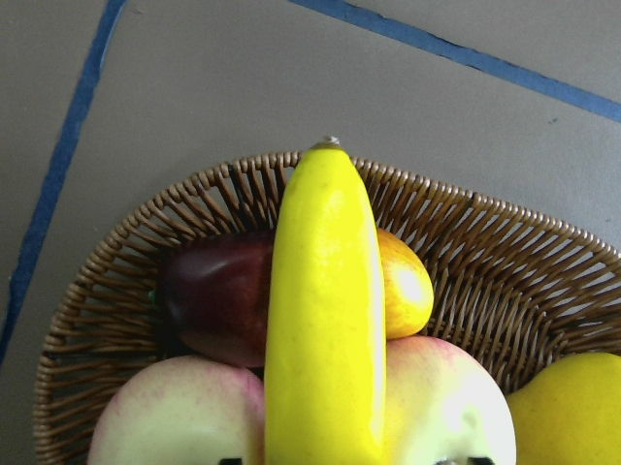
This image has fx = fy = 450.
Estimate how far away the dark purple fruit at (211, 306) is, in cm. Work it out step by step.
Real span ≈ 5.0 cm
Edge pixels: (207, 357), (217, 236)
Span in the image = √((217 - 207)² + (357 - 236)²) = 121 px
Distance from the camera = focal length × real span / span in the image = 450 × 5.0 / 121 = 18.6 cm
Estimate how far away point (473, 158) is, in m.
0.25
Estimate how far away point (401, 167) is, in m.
0.24
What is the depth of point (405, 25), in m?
0.24
